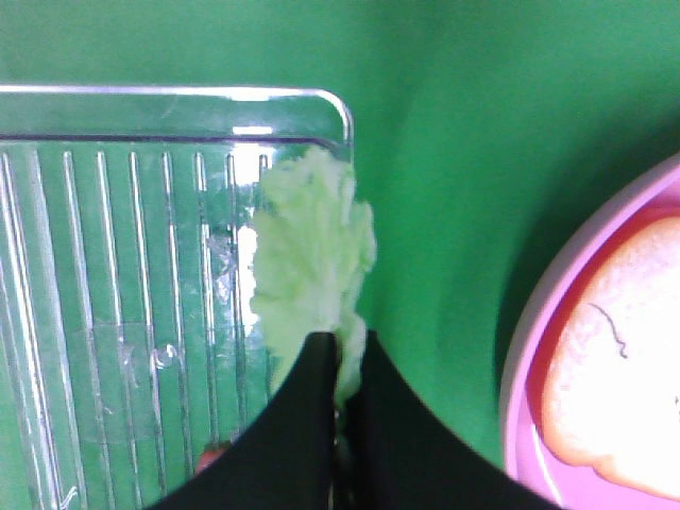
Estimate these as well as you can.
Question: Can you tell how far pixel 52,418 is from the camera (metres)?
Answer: The depth of pixel 52,418 is 0.207 metres.

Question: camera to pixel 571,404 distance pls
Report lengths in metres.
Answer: Relative to the camera, pixel 571,404 sits at a depth of 0.182 metres.

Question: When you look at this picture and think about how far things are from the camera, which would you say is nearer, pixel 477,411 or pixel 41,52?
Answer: Depth-wise, of pixel 477,411 and pixel 41,52, the nearer is pixel 41,52.

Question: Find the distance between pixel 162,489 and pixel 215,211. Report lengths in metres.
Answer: distance from pixel 162,489 to pixel 215,211 is roughly 0.119 metres

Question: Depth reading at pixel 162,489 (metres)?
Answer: The camera is separated from pixel 162,489 by 0.216 metres.

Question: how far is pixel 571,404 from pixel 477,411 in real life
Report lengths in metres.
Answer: The straight-line distance between pixel 477,411 and pixel 571,404 is 0.040 metres.

